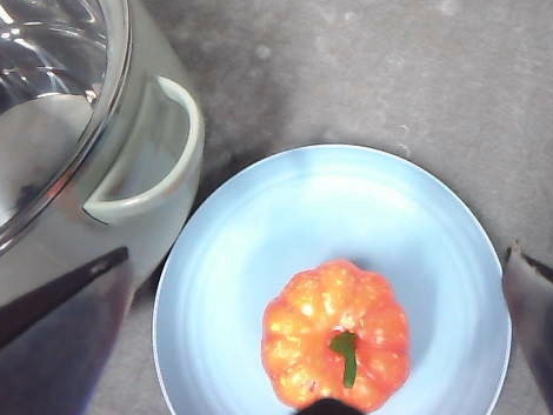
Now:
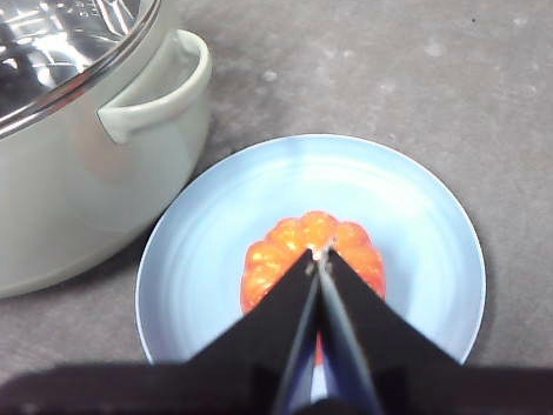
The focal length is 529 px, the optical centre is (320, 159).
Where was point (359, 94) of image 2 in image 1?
[365, 73]
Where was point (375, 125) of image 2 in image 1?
[386, 114]
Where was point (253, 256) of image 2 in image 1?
[271, 326]
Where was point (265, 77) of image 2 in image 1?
[258, 53]
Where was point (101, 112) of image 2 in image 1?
[89, 207]
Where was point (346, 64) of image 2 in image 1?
[348, 31]
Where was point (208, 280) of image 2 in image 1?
[225, 315]
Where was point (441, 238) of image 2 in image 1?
[463, 258]
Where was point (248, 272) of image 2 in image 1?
[268, 345]
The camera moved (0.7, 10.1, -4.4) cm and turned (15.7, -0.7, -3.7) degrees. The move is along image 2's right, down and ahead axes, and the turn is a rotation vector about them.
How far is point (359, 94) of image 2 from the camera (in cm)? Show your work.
Same point in image 1: (365, 73)
Lens distortion: small
Without the rotation = (365, 73) rotated by (-15.7, 0.7, 3.7) degrees = (372, 222)
Parallax in y = 222 - 94 = 128 px
Pixels from centre = 222 - 159 = 63 px
Depth = (focal length · move down - pixels from centre · move ahead) / parallax = (529 · 10.1 - 63 · (-4.4)) / 128 = (5342.9 - (-277.2)) / 128 = 5620.1 / 128 = 43.9 cm
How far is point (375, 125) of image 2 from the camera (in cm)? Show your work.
Same point in image 1: (386, 114)
Lens distortion: small
Without the rotation = (386, 114) rotated by (-15.7, 0.7, 3.7) degrees = (392, 265)
Parallax in y = 265 - 125 = 140 px
Pixels from centre = 265 - 159 = 106 px
Depth = (focal length · move down - pixels from centre · move ahead) / parallax = (529 · 10.1 - 106 · (-4.4)) / 140 = (5342.9 - (-466.4)) / 140 = 5809.3 / 140 = 41.5 cm
